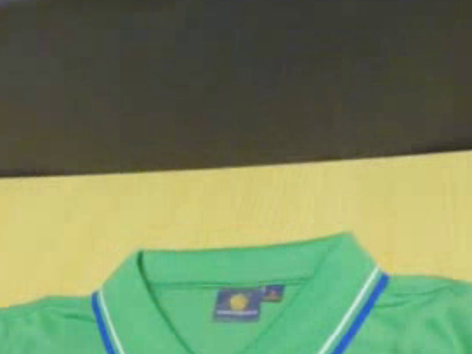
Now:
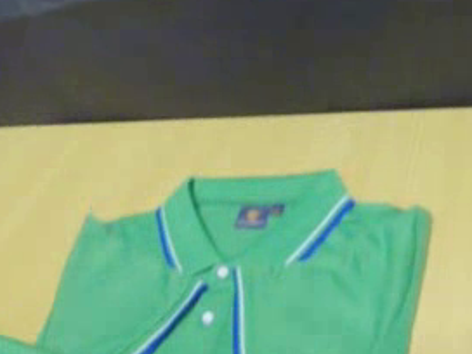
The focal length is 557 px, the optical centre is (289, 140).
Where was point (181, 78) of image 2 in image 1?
[117, 114]
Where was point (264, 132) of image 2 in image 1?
[232, 186]
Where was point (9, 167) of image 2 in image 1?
out of view
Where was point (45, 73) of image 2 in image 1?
out of view
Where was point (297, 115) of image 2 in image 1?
[274, 163]
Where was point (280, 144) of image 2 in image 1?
[258, 202]
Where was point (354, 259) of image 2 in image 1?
out of view
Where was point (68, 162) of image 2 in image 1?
out of view
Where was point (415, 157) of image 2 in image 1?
[451, 211]
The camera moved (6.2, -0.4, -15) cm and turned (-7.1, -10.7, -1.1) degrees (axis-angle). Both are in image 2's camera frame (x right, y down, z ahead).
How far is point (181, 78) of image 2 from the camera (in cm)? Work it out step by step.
In image 1: (117, 114)
Lens distortion: too large to triangulate
Depth by eye ≈ 58.9 cm
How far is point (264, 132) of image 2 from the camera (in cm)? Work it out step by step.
In image 1: (232, 186)
Lens distortion: too large to triangulate
Depth by eye ≈ 57.9 cm
